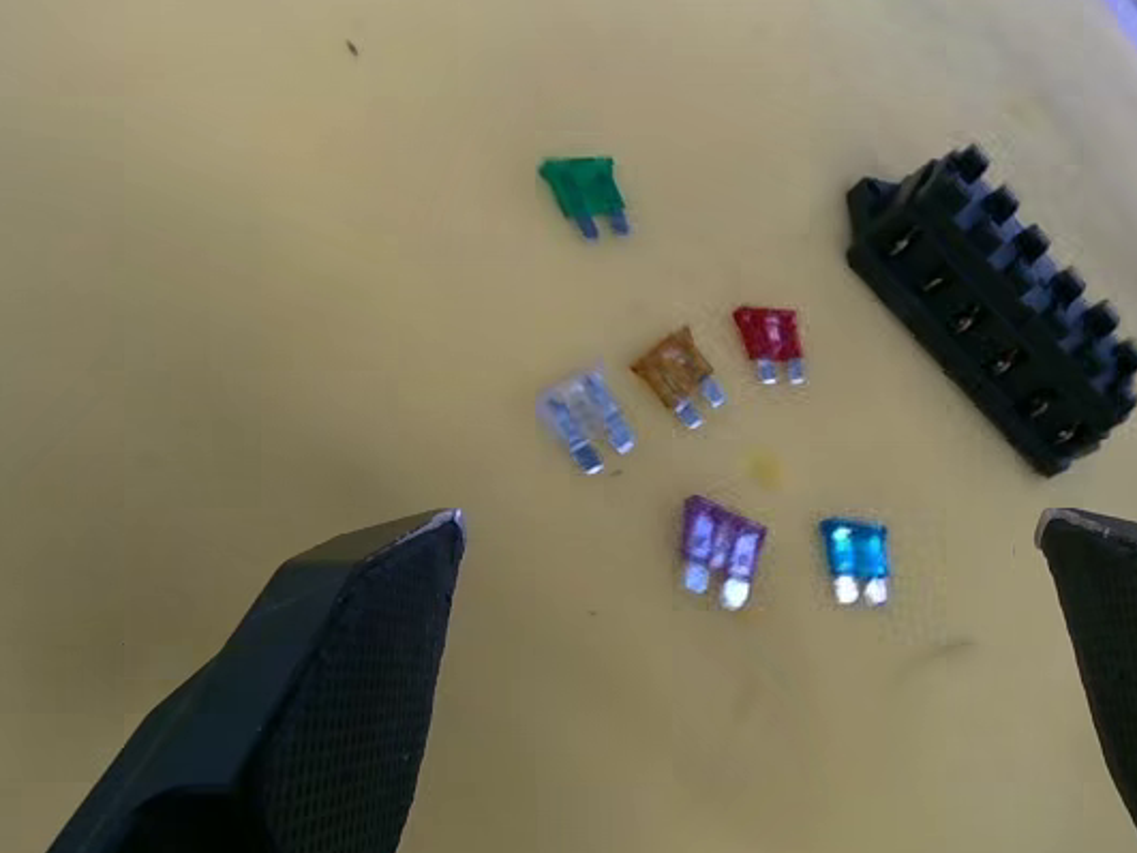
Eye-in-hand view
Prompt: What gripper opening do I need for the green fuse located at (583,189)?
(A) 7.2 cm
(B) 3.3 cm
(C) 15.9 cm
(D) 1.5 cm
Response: (D)

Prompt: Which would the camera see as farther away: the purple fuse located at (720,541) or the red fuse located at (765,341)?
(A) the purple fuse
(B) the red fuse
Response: (B)

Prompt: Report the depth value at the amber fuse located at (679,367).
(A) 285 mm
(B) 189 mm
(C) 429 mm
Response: (B)

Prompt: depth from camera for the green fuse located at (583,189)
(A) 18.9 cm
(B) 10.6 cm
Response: (A)

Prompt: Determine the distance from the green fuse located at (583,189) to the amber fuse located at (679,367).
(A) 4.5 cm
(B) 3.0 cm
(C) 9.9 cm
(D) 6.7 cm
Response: (A)

